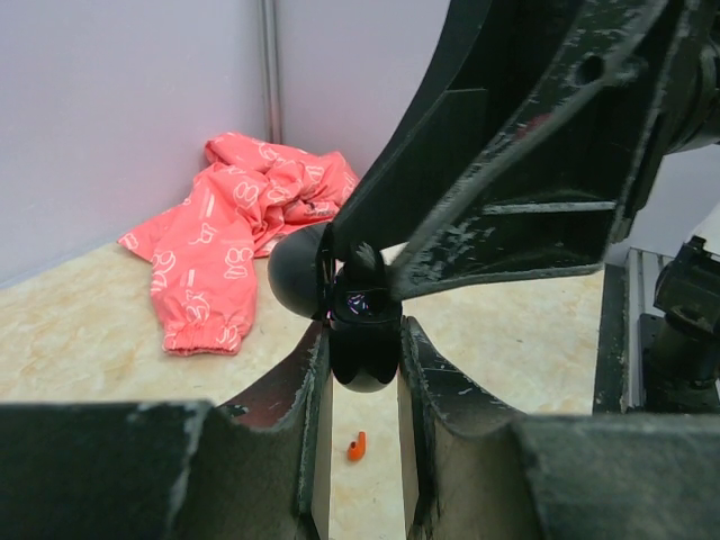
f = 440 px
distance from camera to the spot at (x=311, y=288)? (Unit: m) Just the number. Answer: 0.115
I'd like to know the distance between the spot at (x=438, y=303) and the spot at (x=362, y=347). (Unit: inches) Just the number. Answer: 18.5
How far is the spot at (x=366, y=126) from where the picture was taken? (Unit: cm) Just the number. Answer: 85.3
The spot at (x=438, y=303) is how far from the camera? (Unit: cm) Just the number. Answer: 58.1
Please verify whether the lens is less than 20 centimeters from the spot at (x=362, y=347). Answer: yes
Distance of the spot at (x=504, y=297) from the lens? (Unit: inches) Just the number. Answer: 23.6
